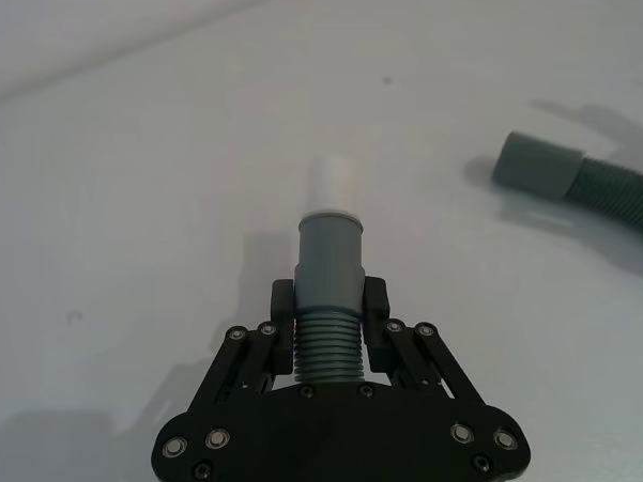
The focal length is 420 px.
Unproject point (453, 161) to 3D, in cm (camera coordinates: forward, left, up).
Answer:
(23.6, -7.3, 4.4)

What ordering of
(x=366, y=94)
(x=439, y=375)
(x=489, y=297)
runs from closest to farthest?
(x=439, y=375), (x=489, y=297), (x=366, y=94)

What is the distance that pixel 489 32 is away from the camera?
0.312 meters

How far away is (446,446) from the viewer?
0.309 feet

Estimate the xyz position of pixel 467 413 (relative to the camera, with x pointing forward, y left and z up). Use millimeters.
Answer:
(105, -36, -43)

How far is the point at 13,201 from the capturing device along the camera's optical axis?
20.7 cm

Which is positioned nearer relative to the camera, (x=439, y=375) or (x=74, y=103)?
(x=439, y=375)

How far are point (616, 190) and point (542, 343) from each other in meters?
0.086

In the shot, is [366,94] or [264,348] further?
[366,94]

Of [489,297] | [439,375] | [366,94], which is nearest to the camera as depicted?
[439,375]

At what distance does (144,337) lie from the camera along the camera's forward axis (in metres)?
0.170

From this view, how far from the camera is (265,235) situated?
202 mm

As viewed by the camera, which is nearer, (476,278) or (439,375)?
(439,375)

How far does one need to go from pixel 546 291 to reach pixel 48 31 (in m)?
0.341

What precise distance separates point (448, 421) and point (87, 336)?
5.68 inches

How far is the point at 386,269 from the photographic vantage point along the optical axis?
19.5 cm

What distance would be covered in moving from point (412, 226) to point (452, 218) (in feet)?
0.070

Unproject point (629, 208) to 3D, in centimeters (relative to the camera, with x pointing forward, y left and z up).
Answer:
(20.4, -14.9, 1.5)

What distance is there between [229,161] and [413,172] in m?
0.100

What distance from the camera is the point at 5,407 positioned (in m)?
0.153

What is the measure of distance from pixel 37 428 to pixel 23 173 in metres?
0.137

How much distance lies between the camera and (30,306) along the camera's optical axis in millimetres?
176

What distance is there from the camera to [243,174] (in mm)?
223
